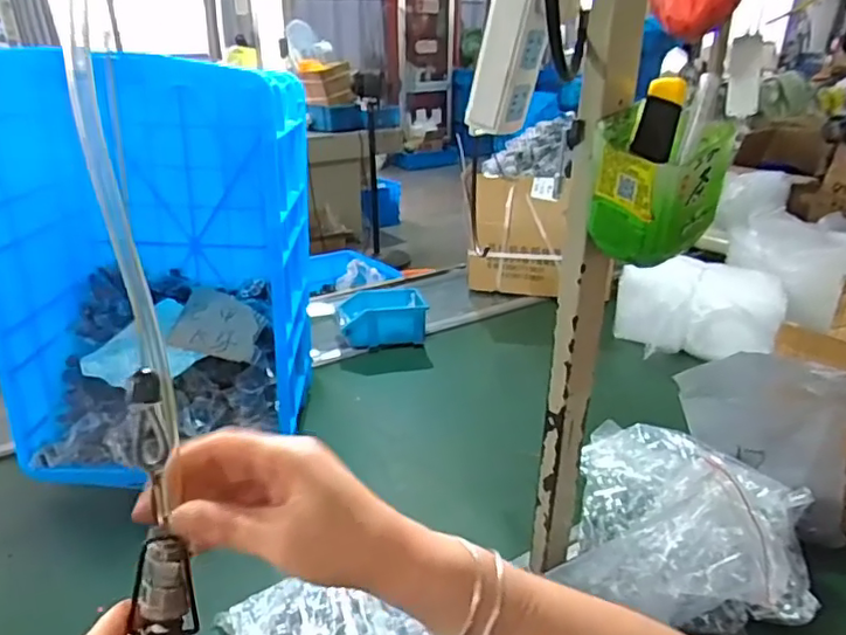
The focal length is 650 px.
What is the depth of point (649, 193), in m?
0.473
